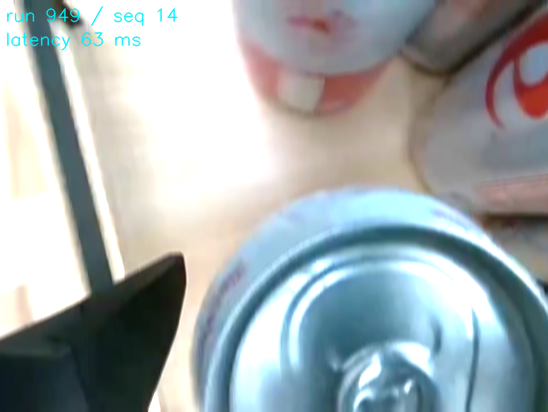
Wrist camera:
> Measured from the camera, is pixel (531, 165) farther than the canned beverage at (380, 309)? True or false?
True.
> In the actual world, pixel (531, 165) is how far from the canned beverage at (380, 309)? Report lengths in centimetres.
7.0 centimeters.
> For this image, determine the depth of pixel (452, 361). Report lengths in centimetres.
5.8 centimeters.
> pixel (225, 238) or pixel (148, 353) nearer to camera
Pixel (148, 353).
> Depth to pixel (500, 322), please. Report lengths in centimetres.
5.9 centimeters.
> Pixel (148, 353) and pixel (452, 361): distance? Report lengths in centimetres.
6.4 centimeters.
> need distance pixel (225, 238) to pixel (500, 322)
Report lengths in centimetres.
13.1 centimeters.
